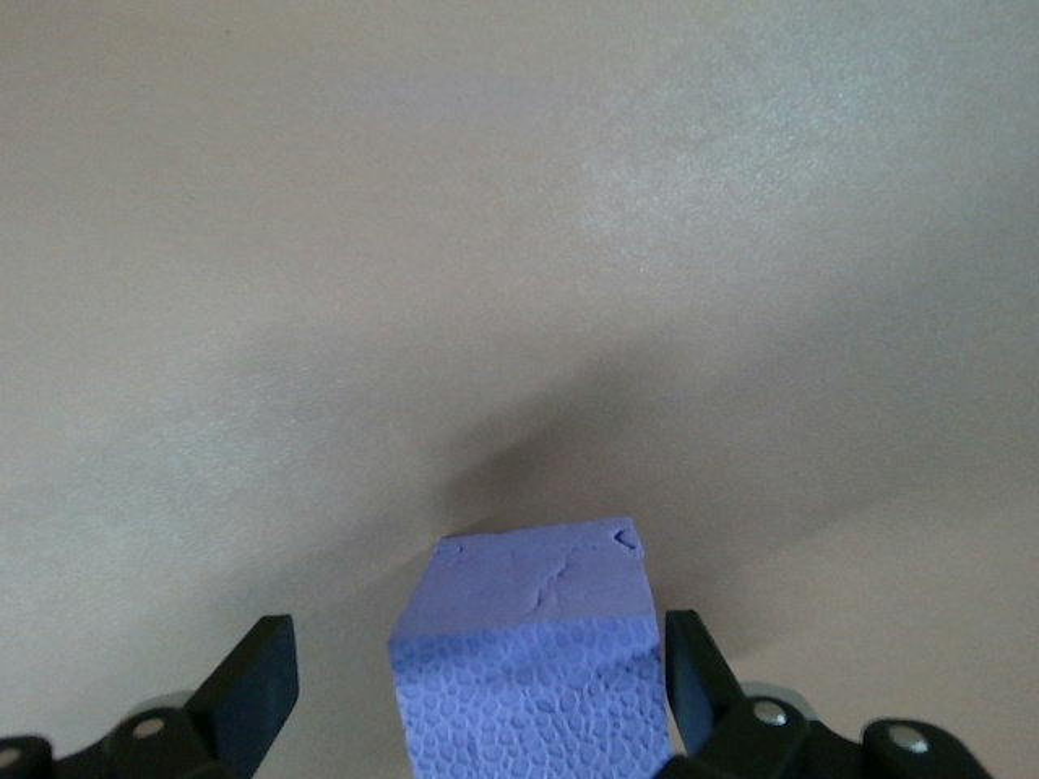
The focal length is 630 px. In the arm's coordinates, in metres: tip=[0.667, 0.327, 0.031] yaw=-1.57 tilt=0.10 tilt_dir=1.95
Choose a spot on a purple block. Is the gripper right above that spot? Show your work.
Purple block: pixel (525, 645)
Where the gripper would land: (481, 620)
Error right in the picture ~ 0.014 m
Error up in the picture ~ 0.010 m (measured parallel to the ground, though from here the point appears below the landing spot)
Picture right, in the arm's axes = (cos(yaw), sin(yaw)) = (cos(-1.57), sin(-1.57)) = (0.001, -1.000)
Picture up, in the arm's axes = (-sin(yaw), cos(yaw)) = (1.000, 0.001)
Move = error right * picture right + error up * picture up = 0.014 * (0.001, -1.000) + 0.010 * (1.000, 0.001) = (0.010, -0.014) m
New position = tip + move = (0.667, 0.327) + (0.010, -0.014) = (0.677, 0.313) m
Length of the move = sqrt(0.010**2 + (-0.014)**2) = 0.017 m
Lined up (within 0.02 m)? 0.017 < 0.02, so yes
